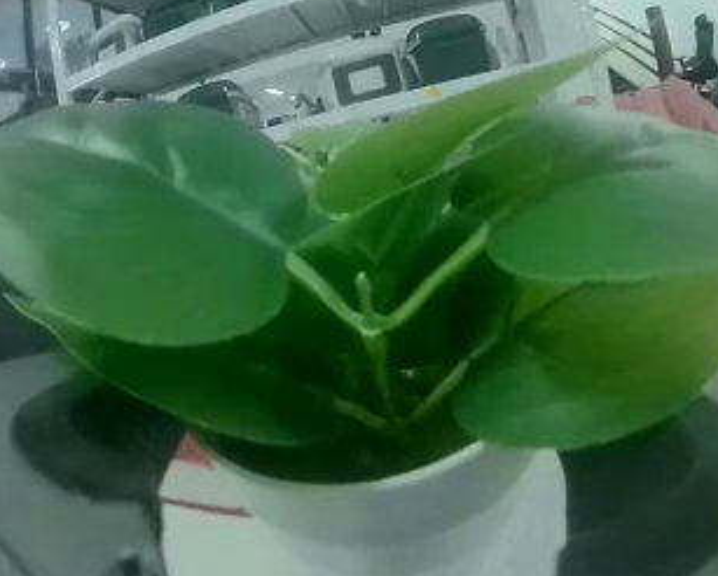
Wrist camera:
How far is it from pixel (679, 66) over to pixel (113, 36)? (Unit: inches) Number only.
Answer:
222.0
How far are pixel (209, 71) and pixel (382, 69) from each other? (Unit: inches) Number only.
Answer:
37.5
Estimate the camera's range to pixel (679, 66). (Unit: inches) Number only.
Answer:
112.1
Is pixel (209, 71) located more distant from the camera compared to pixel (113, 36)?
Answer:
Yes.
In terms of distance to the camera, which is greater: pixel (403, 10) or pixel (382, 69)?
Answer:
pixel (403, 10)
